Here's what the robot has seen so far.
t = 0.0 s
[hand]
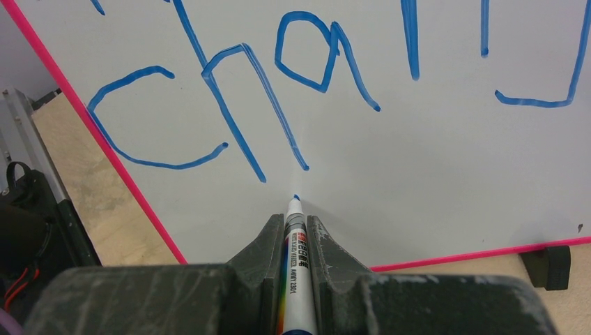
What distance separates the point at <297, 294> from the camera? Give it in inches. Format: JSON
{"result_in": 2.9}
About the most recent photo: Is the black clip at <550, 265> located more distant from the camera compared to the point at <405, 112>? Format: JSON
{"result": true}
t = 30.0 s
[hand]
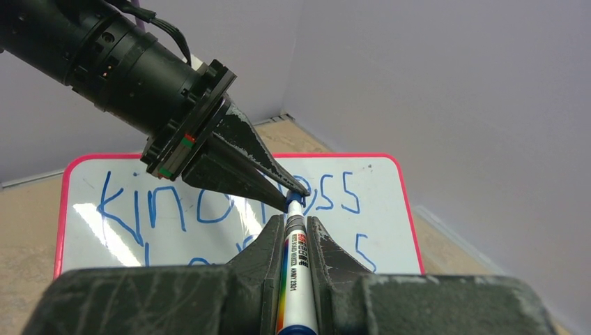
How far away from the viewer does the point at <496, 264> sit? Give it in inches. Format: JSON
{"result_in": 23.0}
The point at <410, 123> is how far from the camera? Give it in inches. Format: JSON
{"result_in": 25.1}
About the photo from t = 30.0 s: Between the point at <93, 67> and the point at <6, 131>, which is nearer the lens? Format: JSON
{"result": "point at <93, 67>"}
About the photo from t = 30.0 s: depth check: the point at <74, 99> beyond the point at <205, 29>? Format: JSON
{"result": false}
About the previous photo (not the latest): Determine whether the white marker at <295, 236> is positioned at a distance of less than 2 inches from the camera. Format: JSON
{"result": false}
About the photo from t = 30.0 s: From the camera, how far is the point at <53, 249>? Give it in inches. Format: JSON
{"result_in": 16.7}
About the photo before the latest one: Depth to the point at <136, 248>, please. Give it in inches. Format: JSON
{"result_in": 11.8}
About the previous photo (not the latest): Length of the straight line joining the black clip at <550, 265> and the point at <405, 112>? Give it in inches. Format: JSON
{"result_in": 5.7}
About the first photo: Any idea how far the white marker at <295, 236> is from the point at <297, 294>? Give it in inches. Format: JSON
{"result_in": 1.4}
